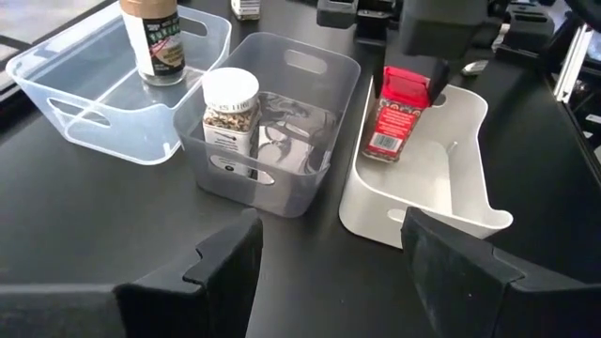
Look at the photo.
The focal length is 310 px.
If the hand keeps moving straight where it points, how far until the fingertips are level with the red square-topped spice jar? Use m. No need to be exact. Return JSON. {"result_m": 0.20}
If the hand keeps moving straight where it points, how far until the fingertips are level with the white bin at 435,182? Use m. No need to be exact. Return JSON. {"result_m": 0.26}
Relative to the gripper's current aim, how far over and up or down is the red square-topped spice jar? Use m. No need to be exact. Return JSON. Use signs: + is right and down. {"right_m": 0.09, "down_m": -0.02}
lateral delta fingertips to the white bin at 435,182
Use m. No need to be exact. Return JSON. Use signs: + is right. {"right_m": 0.16}
